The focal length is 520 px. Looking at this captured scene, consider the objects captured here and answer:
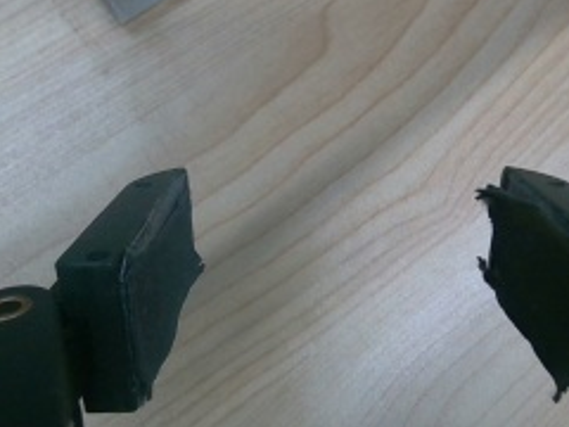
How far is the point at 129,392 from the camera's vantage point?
80 mm

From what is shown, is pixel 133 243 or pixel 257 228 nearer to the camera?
pixel 133 243

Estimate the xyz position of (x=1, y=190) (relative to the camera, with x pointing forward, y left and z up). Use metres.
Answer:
(0.149, 0.080, 0.006)

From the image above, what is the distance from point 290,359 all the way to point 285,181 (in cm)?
5.4

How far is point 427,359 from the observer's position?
15.7 cm

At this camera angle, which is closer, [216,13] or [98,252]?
[98,252]

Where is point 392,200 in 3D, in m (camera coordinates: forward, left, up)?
(0.163, -0.035, 0.004)

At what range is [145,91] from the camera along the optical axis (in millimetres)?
158

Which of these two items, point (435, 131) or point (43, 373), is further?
point (435, 131)

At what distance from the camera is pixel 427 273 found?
0.161 meters

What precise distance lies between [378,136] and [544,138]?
6.0 centimetres

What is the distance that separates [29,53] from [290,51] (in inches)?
3.07

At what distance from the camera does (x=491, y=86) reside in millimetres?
174

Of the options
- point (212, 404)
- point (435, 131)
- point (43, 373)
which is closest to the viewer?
point (43, 373)

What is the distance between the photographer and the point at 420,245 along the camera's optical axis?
0.162 m

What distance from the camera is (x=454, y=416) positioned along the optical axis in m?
0.156

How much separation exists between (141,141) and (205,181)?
2.2cm

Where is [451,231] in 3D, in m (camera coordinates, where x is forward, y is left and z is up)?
(0.164, -0.054, -0.006)

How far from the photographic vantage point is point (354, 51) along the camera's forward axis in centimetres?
16.9

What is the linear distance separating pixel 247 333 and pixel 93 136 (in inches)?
2.90

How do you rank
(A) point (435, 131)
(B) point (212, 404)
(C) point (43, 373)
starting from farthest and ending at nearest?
(A) point (435, 131), (B) point (212, 404), (C) point (43, 373)

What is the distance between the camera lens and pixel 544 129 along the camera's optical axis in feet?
0.570

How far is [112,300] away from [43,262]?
84 millimetres
